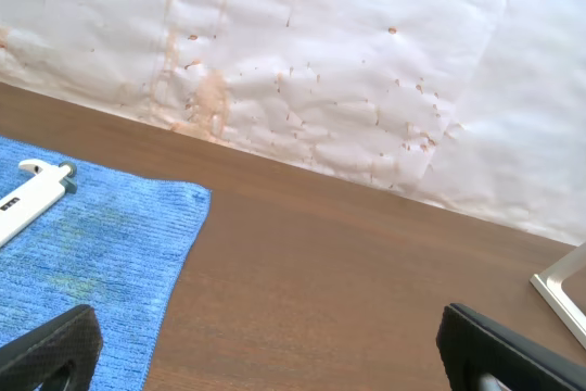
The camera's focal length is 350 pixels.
Is the gripper going to be short of the cloth located at (98, 254) even after moving 400 mm in the direction it points?
Answer: no
Quick one: lateral offset from the jaws to the cloth located at (98, 254) (mm)? Tell me briefly.
Answer: 164 mm to the left, more or less.
